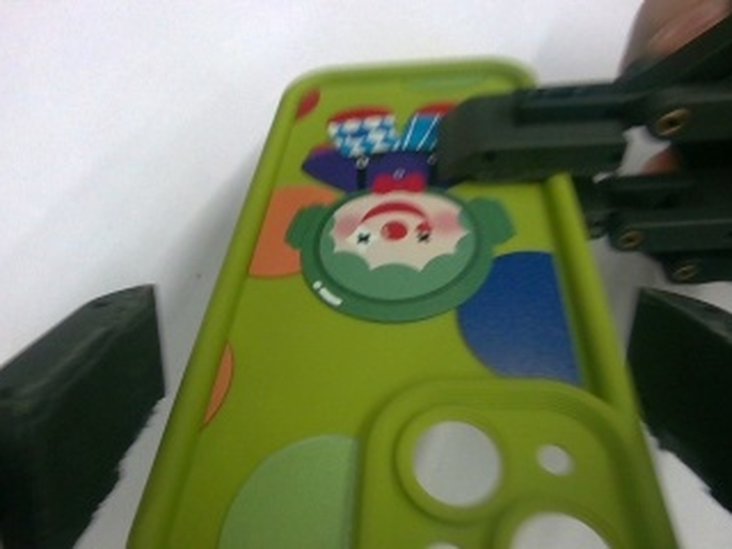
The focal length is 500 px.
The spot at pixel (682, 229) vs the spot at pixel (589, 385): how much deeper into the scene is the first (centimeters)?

4.7 cm.

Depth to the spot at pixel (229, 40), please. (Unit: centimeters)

24.4 cm.

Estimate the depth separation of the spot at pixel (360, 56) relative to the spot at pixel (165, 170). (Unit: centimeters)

4.8 cm.

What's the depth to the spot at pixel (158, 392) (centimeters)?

8.4 cm.

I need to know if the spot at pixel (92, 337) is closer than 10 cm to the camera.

Yes.

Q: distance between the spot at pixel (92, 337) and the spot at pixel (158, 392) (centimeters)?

1.9 cm.

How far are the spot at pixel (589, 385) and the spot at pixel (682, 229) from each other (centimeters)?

7.2 cm.

